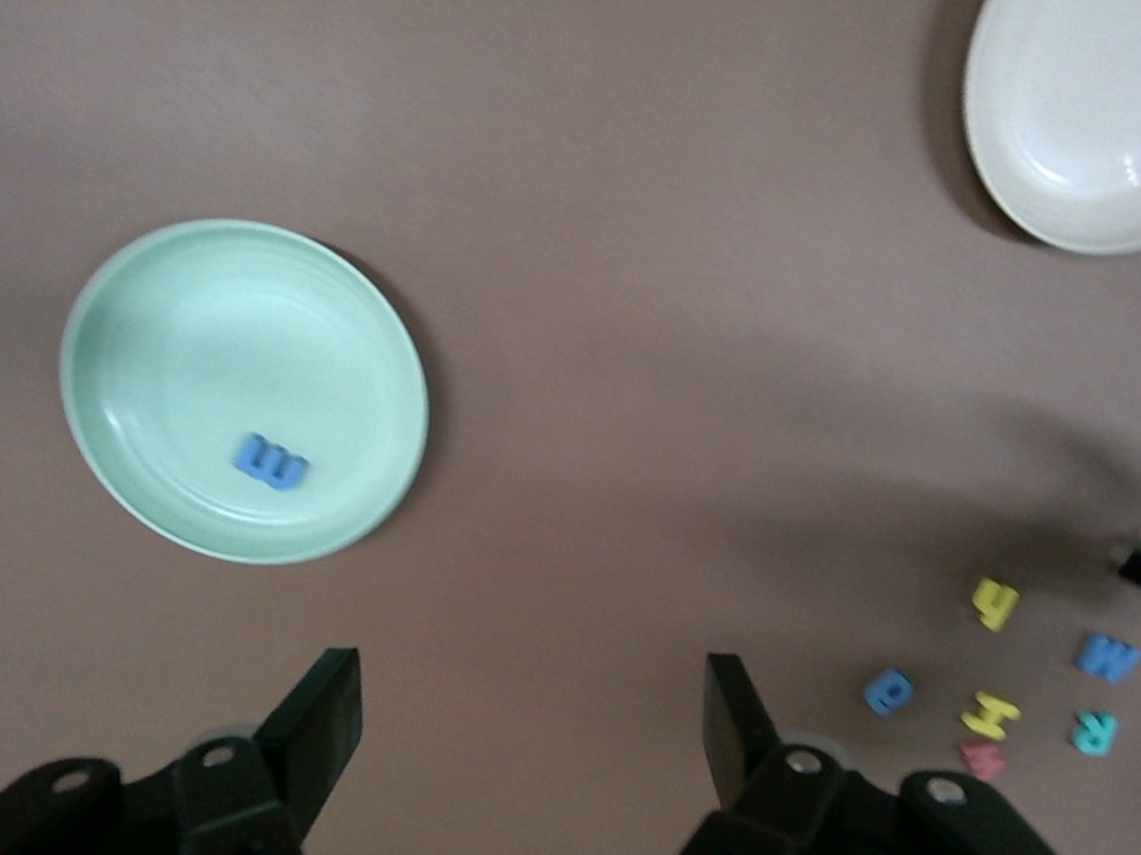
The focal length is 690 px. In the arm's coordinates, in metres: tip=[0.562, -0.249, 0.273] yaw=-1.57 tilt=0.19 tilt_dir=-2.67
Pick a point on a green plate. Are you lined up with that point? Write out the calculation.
Green plate: at (220, 333)
Spot straight below the gripper: (519, 422)
Offset right in the picture ≈ -0.172 m
Offset up in the picture ≈ 0.062 m
Picture right, in the arm's axes = (cos(yaw), sin(yaw)) = (cos(-1.57), sin(-1.57)) = (0.001, -1.000)
Picture up, in the arm's axes = (-sin(yaw), cos(yaw)) = (1.000, 0.001)
Move = offset right × picture right + offset up × picture up = -0.172 × (0.001, -1.000) + 0.062 × (1.000, 0.001) = (0.062, 0.172) m
Goal = tip + move = (0.562, -0.249) + (0.062, 0.172) = (0.624, -0.077) m
Distance to move = √(0.062² + 0.172²) = 0.183 m
Lined up (within 0.02 m)? 0.183 ≥ 0.02, so no
